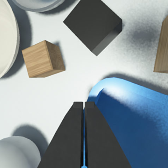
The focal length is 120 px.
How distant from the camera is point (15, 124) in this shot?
174 mm

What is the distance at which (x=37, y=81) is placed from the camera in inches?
6.26

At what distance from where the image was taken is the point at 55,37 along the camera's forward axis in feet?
0.484

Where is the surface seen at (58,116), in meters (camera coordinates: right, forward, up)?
(-0.032, 0.153, -0.040)

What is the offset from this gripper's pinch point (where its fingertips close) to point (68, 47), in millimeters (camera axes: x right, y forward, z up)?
(-18, 40, 65)

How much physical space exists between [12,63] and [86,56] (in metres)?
0.087

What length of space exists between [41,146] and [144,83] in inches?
5.92

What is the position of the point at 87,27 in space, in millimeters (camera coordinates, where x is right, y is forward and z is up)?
(3, 109, 50)

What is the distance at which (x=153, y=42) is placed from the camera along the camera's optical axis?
118mm

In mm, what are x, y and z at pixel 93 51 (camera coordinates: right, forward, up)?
(9, 113, 30)

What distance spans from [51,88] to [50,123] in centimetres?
4.5

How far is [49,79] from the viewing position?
15.3cm

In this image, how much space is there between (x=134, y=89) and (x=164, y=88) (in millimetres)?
40

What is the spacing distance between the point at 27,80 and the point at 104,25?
0.393ft

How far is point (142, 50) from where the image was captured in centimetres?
12.1

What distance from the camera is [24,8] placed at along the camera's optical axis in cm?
12.8

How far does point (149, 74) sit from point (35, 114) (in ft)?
0.479

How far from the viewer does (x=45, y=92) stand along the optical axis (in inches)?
6.15

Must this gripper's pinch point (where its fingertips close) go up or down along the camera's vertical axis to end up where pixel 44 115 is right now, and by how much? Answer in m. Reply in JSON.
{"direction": "down", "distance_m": 0.020}

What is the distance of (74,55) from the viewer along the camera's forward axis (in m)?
0.142
